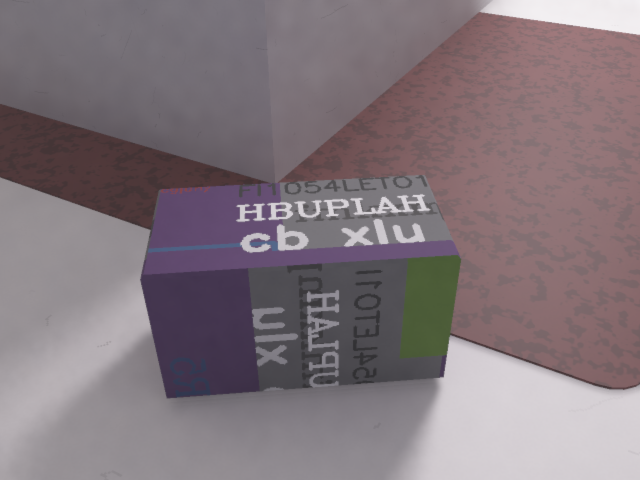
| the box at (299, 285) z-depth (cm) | 16.3 |
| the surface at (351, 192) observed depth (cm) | 18.8 |
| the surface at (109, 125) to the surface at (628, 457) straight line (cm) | 25.7 |
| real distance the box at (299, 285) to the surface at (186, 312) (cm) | 3.0 |
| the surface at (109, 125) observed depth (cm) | 31.3 |
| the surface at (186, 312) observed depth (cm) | 16.5 |
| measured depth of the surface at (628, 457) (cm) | 16.8 |
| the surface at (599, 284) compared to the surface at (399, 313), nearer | surface at (399, 313) |
